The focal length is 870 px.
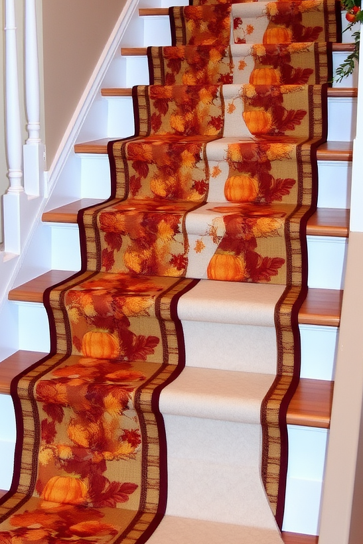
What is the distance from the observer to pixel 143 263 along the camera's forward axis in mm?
2607

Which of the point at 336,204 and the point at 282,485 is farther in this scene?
the point at 336,204

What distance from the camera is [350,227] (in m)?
2.13

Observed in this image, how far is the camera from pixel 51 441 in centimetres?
223

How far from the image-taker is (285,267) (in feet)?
8.05

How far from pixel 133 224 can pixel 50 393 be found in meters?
0.62

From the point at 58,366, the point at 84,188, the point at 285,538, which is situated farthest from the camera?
the point at 84,188

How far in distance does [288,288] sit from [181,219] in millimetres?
377

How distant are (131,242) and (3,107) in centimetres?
62

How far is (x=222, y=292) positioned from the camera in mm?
2360

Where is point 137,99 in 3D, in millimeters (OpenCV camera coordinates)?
(-157, -617, 3115)

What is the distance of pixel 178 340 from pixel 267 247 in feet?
1.26

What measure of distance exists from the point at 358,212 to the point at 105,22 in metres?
1.51

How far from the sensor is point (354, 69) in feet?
9.79

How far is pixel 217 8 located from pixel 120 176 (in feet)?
3.09

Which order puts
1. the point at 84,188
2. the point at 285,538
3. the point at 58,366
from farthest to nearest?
the point at 84,188
the point at 58,366
the point at 285,538

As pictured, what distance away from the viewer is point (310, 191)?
2.66 meters

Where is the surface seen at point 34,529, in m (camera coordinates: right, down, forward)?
(-0.34, 0.60, 2.00)

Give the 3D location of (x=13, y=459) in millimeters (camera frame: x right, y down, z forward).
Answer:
(-436, 487, 2251)

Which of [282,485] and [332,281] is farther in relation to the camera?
[332,281]

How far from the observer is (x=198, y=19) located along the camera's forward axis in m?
3.44

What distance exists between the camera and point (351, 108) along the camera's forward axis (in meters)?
2.84

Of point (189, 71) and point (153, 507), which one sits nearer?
point (153, 507)
